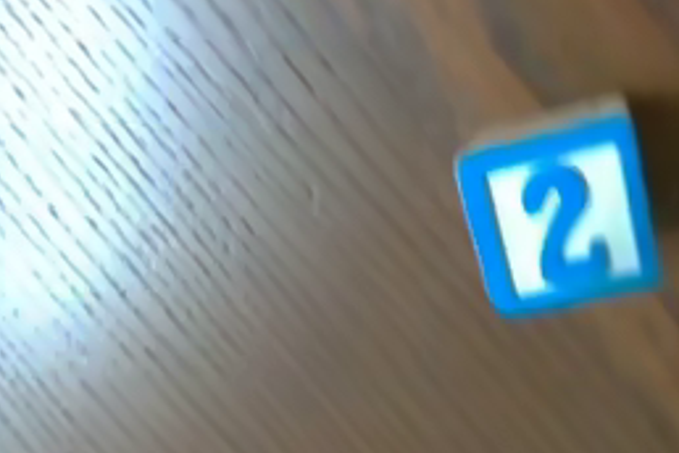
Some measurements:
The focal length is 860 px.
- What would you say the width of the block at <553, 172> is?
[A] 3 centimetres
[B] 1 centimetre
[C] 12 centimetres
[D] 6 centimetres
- A
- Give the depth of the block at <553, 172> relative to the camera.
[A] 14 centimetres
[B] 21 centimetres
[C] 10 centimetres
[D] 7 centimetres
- A
